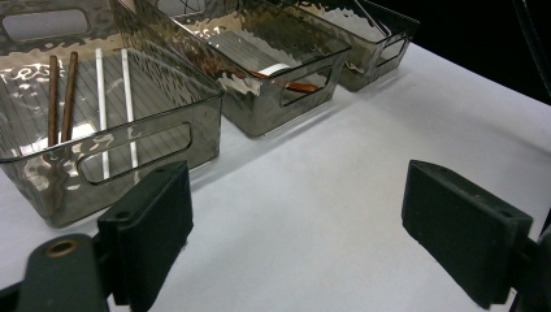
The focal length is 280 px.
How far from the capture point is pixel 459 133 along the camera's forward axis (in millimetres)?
383

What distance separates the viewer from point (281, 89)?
0.286 meters

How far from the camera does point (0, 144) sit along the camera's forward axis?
0.224m

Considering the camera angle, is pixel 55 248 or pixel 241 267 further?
pixel 241 267

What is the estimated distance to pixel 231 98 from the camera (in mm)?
302

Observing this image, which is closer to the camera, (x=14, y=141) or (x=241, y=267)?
(x=241, y=267)

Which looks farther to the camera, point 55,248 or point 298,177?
point 298,177

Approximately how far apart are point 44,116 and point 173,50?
0.496ft

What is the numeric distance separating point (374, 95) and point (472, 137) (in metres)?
0.141

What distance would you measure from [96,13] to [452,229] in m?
0.440

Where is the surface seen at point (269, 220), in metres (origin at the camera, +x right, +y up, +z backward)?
(-0.005, -0.056, -0.247)

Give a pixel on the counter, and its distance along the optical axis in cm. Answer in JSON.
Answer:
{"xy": [312, 195], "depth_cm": 27.3}

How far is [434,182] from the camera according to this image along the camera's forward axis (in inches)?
3.19

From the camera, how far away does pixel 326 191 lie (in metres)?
0.279

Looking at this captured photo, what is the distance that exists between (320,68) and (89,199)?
9.92 inches

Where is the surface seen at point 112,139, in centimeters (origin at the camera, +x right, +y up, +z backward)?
(-11.1, 1.1, -19.1)

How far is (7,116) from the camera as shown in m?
0.281

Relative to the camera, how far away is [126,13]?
1.103ft
